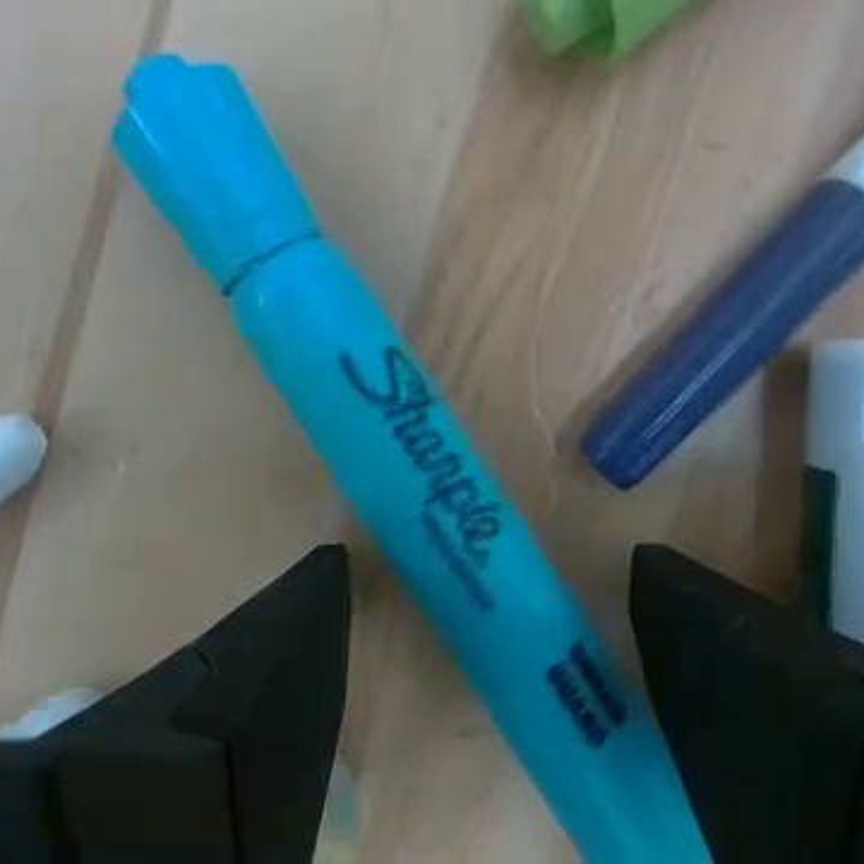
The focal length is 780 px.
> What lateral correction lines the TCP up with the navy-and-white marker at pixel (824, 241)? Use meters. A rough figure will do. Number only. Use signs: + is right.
0.04
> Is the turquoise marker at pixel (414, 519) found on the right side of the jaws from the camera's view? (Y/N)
N
